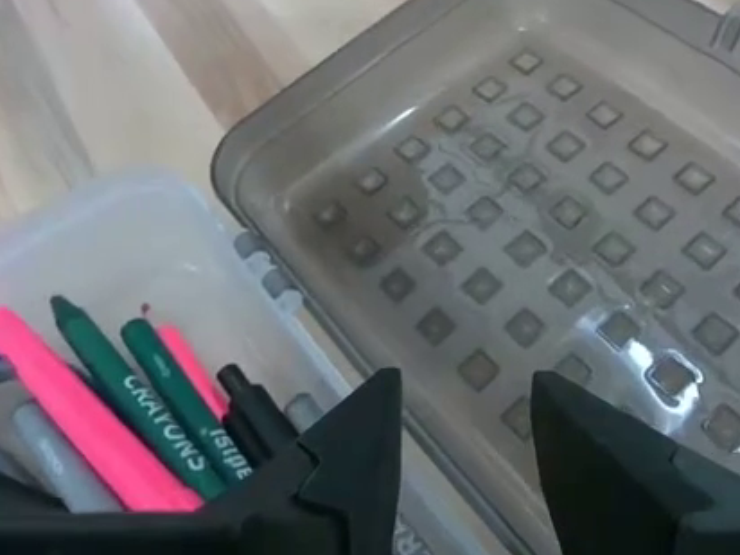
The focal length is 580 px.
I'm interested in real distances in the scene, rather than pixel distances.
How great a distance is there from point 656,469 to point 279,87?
19.2cm

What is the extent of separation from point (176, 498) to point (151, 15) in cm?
20.6

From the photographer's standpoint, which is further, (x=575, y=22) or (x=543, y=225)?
(x=575, y=22)

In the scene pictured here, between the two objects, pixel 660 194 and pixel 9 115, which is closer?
pixel 660 194

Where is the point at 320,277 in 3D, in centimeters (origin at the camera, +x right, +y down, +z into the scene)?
(-1.4, 0.0, 17.4)

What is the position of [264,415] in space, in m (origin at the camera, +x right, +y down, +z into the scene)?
(-0.024, 0.032, 0.137)

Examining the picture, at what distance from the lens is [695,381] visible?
142 millimetres

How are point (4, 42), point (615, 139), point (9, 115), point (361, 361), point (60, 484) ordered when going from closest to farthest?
point (60, 484) → point (361, 361) → point (615, 139) → point (9, 115) → point (4, 42)

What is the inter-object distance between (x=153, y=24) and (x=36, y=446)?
181 millimetres

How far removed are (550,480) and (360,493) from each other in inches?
1.56

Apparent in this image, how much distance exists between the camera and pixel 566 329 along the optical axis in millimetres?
154

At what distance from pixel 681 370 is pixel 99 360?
0.145 meters

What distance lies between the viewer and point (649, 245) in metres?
0.164

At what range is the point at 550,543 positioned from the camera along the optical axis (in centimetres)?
13.0

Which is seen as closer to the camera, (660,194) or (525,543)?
(525,543)

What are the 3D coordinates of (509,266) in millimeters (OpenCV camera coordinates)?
(41, -3, 167)

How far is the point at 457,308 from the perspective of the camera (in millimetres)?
164

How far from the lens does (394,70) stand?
0.614 ft

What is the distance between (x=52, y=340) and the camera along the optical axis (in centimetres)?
15.9

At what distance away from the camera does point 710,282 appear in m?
0.156

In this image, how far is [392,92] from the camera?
0.191 meters

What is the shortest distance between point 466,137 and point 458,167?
12 mm

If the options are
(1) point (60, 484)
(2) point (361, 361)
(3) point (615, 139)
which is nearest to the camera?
(1) point (60, 484)
